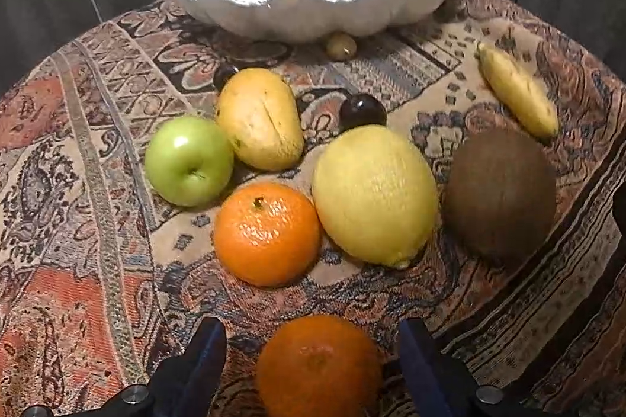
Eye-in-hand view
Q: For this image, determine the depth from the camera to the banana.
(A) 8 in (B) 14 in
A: (A) 8 in
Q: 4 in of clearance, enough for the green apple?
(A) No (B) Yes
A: (B) Yes
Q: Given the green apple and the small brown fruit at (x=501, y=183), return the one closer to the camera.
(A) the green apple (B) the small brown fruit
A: (B) the small brown fruit
